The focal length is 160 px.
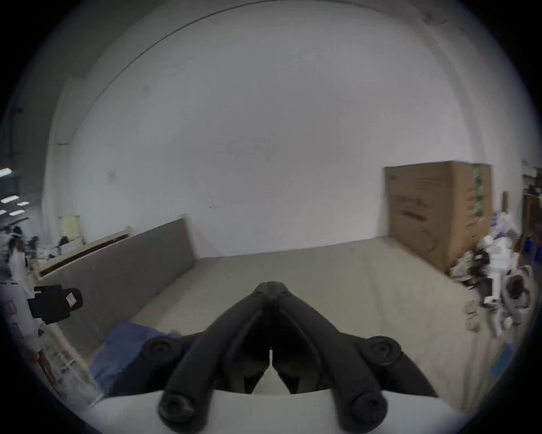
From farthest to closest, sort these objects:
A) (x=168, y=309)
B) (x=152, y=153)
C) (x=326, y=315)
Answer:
(x=152, y=153) > (x=168, y=309) > (x=326, y=315)

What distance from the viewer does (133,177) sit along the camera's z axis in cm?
118.2

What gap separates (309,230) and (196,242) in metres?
0.881

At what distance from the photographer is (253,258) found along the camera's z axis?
1069 mm

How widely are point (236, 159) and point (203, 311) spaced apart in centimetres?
91.5

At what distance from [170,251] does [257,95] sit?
1214 mm

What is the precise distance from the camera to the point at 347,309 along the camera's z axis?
461mm

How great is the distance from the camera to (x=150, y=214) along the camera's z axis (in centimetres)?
123.2

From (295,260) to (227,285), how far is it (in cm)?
42.3

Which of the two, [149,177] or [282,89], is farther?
[149,177]

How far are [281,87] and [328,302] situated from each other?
50.26 inches

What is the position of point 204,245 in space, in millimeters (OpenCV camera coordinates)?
(-534, 229, 1202)

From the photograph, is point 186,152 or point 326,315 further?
point 186,152

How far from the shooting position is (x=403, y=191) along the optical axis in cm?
73.1

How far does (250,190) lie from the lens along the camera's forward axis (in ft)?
3.471

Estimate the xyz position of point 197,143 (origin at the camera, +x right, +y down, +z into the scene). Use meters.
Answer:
(-0.550, -0.546, 1.036)

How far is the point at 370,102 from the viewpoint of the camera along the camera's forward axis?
804 millimetres

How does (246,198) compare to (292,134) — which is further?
(246,198)

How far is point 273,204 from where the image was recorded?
105.6 centimetres

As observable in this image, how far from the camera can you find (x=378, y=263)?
2.209 ft

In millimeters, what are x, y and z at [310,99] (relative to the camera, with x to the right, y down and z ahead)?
(269, -794, 870)

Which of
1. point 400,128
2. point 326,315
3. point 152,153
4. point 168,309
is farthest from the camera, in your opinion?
point 152,153

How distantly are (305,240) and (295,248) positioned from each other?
0.094 m
